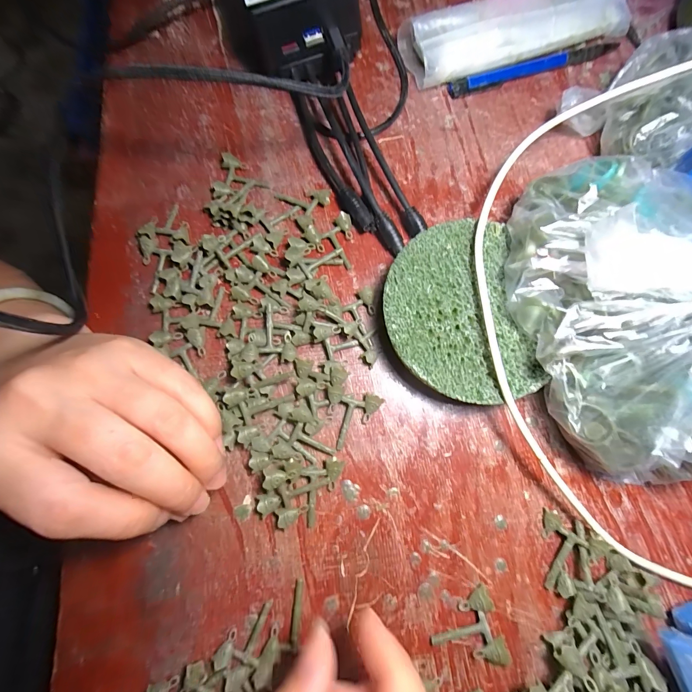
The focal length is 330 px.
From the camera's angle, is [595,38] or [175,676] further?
[595,38]

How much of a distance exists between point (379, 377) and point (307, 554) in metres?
0.106

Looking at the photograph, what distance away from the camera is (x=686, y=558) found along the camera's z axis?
181 millimetres

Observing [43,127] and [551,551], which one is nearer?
[551,551]

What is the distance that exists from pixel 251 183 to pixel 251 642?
0.272 m

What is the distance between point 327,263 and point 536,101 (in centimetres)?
21.0

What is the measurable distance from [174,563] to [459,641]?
0.159 metres

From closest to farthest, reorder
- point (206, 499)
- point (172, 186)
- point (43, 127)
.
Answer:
point (206, 499) < point (172, 186) < point (43, 127)

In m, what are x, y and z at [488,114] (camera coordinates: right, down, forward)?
(0.111, -0.178, 0.244)

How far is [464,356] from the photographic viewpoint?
0.184 meters

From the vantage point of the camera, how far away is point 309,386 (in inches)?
7.74

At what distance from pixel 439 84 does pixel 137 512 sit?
0.327 meters

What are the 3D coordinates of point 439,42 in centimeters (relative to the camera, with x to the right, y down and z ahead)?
(6.8, -21.7, 22.6)

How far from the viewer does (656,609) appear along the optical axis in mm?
161

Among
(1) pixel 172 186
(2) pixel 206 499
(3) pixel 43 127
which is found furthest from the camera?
(3) pixel 43 127

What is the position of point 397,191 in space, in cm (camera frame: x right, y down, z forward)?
(3.6, -10.5, 21.9)

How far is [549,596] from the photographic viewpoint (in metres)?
0.181

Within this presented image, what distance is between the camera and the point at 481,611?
0.177 m

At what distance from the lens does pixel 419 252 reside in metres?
0.194

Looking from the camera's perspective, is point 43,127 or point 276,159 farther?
point 43,127

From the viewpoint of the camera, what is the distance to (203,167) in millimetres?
241

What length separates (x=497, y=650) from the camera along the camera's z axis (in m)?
0.171

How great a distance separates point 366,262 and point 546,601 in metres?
0.220
